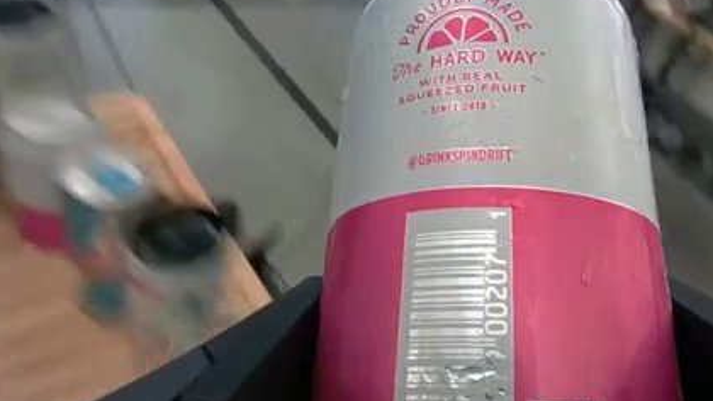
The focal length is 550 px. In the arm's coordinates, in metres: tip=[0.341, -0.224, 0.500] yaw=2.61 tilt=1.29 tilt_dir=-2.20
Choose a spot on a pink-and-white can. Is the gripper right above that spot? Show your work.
Pink-and-white can: at (486, 148)
Spot straight below the gripper: (493, 294)
Gap right in the image ≈ -0.014 m
Gap up in the image ≈ -0.002 m
Image right, in the arm's axes = (cos(yaw), sin(yaw)) = (cos(2.61), sin(2.61)) = (-0.862, 0.507)
Image up, in the arm's axes = (-sin(yaw), cos(yaw)) = (-0.507, -0.862)
Move = gap right × image right + gap up × image up = -0.014 × (-0.862, 0.507) + (-0.002) × (-0.507, -0.862) = (0.013, -0.005) m
New position = tip + move = (0.341, -0.224) + (0.013, -0.005) = (0.354, -0.229) m
Length of the move = √(0.013² + (-0.005)²) = 0.014 m
Lined up (within 0.02 m)? 0.014 < 0.02, so yes
